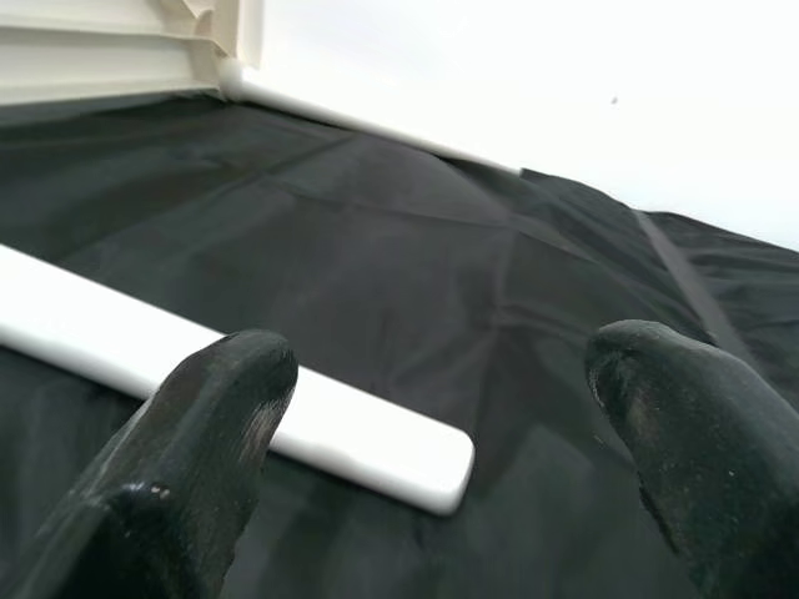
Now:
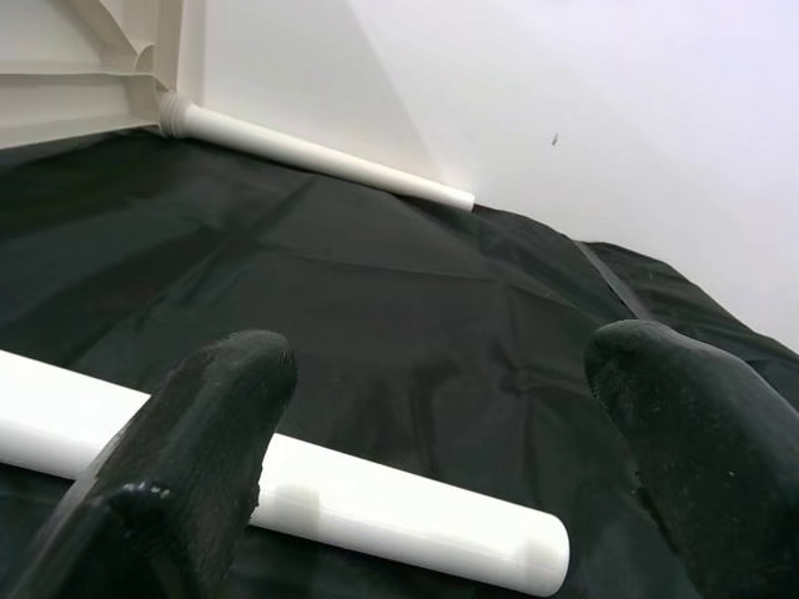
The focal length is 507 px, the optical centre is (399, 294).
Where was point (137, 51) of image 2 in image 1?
[196, 15]
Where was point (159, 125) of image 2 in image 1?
[218, 89]
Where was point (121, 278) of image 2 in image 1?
[131, 200]
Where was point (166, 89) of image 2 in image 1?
[225, 53]
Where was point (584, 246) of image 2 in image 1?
[643, 214]
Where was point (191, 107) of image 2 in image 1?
[248, 72]
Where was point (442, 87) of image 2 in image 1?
[494, 47]
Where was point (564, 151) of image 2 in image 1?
[625, 112]
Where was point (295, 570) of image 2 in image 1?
hidden
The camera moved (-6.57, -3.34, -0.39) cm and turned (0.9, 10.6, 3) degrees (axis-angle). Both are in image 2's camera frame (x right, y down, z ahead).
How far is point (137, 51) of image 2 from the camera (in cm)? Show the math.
Match in image 1: (196, 15)
Lens distortion: small
With the camera's turn undone = (196, 15) rotated by (-0.9, -10.6, -3) degrees = (63, 12)
Shift in x = 63 - 137 = -74 px
Pixels from centre = 63 - 399 = -336 px
Depth = (focal length * move right - pixels from centre * move ahead) / shift = (507 * (-6.57) - (-336) * (-0.39)) / (-74) = (-3330.99 - 131.04) / (-74) = -3462.03 / (-74) = 46.8 cm
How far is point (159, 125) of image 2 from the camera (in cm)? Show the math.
Match in image 1: (218, 89)
Lens distortion: small
With the camera's turn undone = (218, 89) rotated by (-0.9, -10.6, -3) degrees = (93, 93)
Shift in x = 93 - 159 = -66 px
Pixels from centre = 93 - 399 = -306 px
Depth = (focal length * move right - pixels from centre * move ahead) / shift = (507 * (-6.57) - (-306) * (-0.39)) / (-66) = (-3330.99 - 119.34) / (-66) = -3450.33 / (-66) = 52.3 cm
